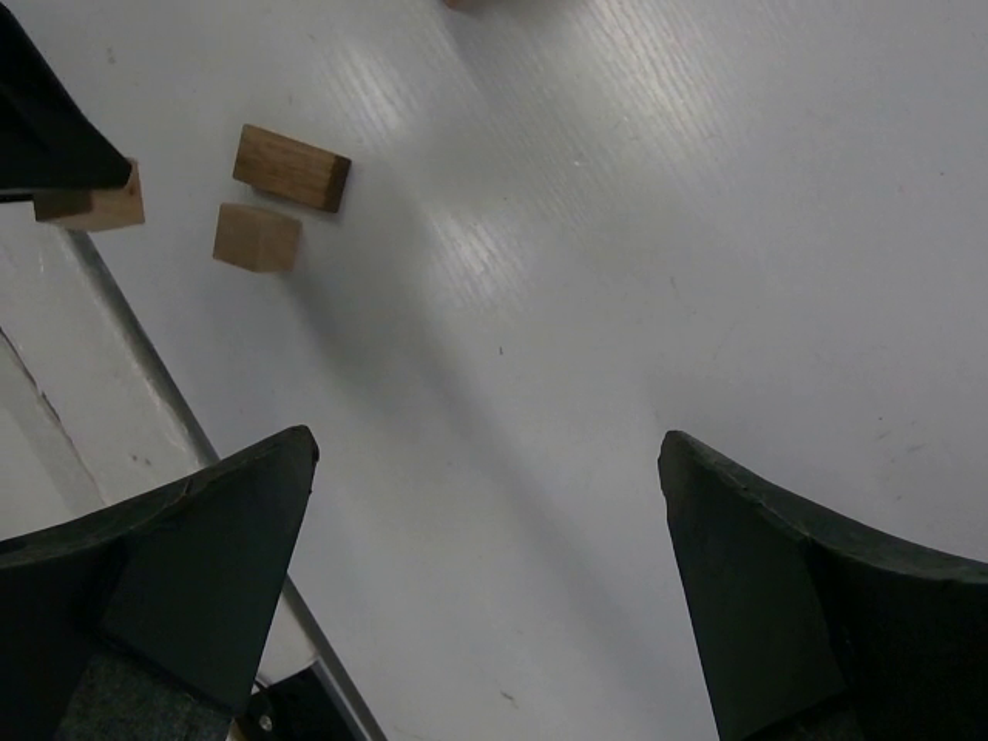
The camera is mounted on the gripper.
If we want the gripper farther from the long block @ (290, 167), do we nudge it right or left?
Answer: Right
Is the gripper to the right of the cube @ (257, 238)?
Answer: Yes
